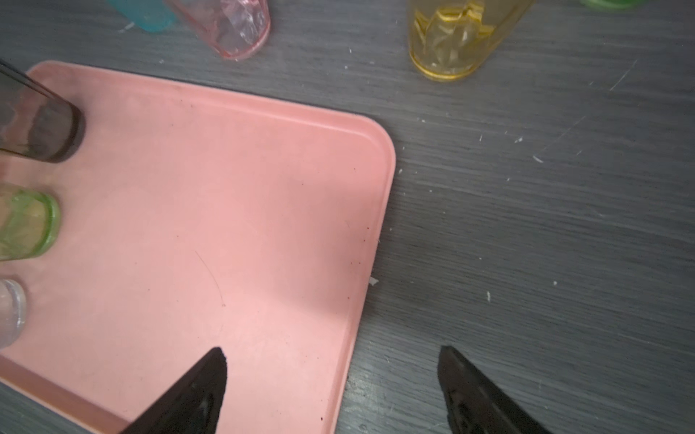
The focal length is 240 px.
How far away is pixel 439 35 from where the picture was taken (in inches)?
6.00

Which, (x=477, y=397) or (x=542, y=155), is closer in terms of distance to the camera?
(x=477, y=397)

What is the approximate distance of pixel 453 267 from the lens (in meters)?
0.17

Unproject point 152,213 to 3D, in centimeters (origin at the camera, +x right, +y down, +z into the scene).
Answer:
(-16.0, -0.4, 21.4)

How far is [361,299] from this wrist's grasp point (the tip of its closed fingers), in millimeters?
79

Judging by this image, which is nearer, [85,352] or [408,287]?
[408,287]

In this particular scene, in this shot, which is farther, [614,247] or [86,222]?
[86,222]

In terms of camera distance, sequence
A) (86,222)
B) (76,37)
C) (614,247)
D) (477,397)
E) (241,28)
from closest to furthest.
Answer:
(477,397), (614,247), (241,28), (86,222), (76,37)

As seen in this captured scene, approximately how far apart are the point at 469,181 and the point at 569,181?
6.3 cm

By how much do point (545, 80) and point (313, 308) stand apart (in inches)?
9.09

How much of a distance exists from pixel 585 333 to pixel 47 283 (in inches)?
16.83

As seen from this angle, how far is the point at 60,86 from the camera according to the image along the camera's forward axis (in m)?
0.25

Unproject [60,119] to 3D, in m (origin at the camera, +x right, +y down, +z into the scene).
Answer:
(-0.245, -0.083, 0.217)

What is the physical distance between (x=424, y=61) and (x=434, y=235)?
0.12m

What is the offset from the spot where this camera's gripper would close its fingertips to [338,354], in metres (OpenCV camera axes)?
(0.004, 0.041, 0.079)

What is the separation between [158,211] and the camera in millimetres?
213

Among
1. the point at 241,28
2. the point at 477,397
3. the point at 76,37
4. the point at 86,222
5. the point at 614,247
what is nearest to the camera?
the point at 477,397

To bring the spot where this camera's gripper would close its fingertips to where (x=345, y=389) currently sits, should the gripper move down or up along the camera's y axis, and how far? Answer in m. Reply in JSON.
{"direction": "down", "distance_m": 0.063}

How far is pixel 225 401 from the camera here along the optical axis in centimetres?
18.2

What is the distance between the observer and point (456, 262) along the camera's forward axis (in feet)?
0.56

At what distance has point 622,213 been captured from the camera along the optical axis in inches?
6.20

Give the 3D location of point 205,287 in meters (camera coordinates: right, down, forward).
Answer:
(-0.104, 0.052, 0.197)

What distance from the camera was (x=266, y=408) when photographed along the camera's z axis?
0.18 m

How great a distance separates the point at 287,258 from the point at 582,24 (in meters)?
0.27

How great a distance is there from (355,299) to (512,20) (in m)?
0.19

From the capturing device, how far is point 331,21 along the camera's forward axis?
0.21 metres

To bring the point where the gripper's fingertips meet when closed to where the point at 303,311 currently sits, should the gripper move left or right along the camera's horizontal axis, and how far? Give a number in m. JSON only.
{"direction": "left", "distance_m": 0.022}
